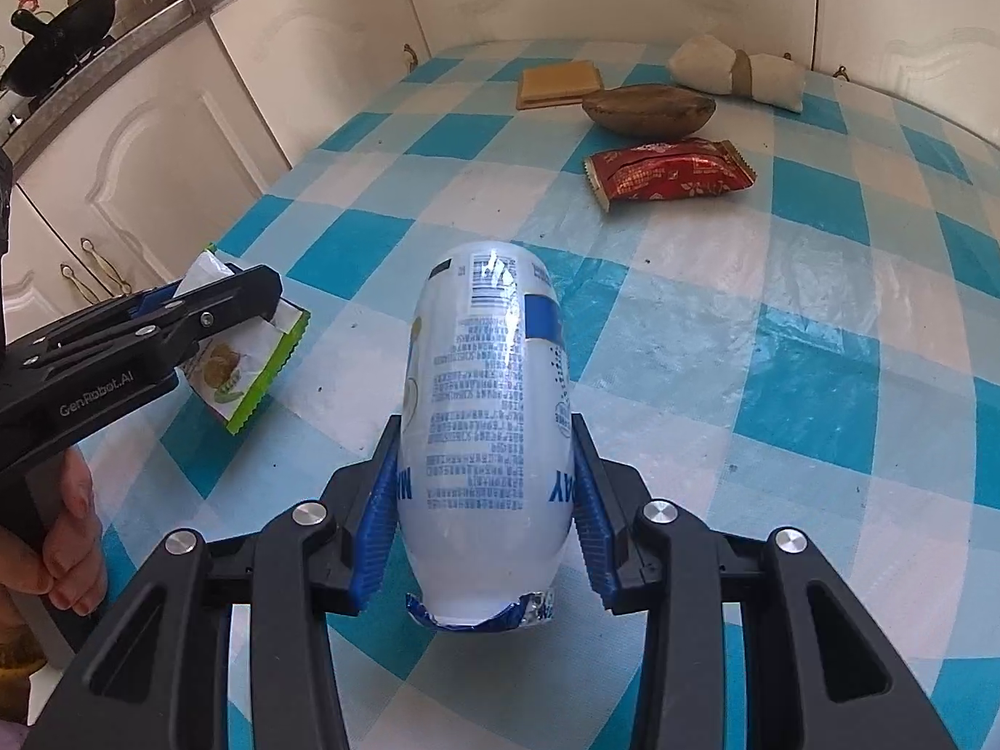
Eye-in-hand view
1. How wide is the bottle seen at [486, 456] from the gripper's point of view, in cm?
3.7
